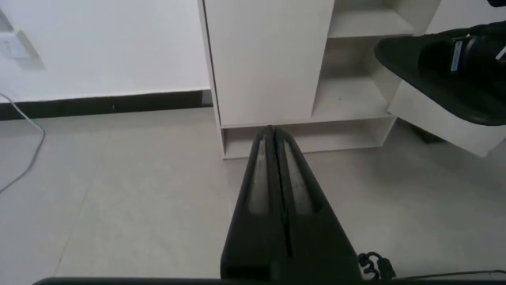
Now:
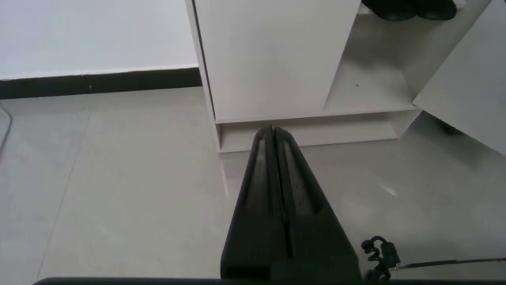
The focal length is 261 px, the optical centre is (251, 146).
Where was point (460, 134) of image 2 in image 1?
[439, 142]
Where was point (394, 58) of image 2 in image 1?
[370, 77]
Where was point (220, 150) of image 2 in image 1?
[225, 155]
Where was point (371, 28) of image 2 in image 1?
[350, 54]
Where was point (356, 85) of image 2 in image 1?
[339, 98]
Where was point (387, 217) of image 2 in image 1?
[374, 211]
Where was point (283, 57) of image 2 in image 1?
[274, 69]
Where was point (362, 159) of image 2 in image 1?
[350, 163]
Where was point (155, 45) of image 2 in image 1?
[170, 71]
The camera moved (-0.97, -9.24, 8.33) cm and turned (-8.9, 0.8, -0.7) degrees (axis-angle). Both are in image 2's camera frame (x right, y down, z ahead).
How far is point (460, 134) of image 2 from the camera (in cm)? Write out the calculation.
Same point in image 1: (439, 142)
Lens distortion: small
Without the rotation = (439, 142) rotated by (8.9, -0.8, 0.7) degrees = (436, 104)
Shift in y = 104 - 134 = -30 px
Pixels from centre = 104 - 146 = -42 px
Depth = (focal length * move down - pixels from centre * move ahead) / shift = (261 * (-9.24) - (-42) * 8.33) / (-30) = (-2411.64 - (-349.86)) / (-30) = -2061.78 / (-30) = 68.7 cm
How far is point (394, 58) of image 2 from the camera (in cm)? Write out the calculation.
Same point in image 1: (370, 77)
Lens distortion: small
Without the rotation = (370, 77) rotated by (8.9, -0.8, 0.7) degrees = (373, 34)
Shift in y = 34 - 58 = -24 px
Pixels from centre = 34 - 146 = -112 px
Depth = (focal length * move down - pixels from centre * move ahead) / shift = (261 * (-9.24) - (-112) * 8.33) / (-24) = (-2411.64 - (-932.96)) / (-24) = -1478.68 / (-24) = 61.6 cm
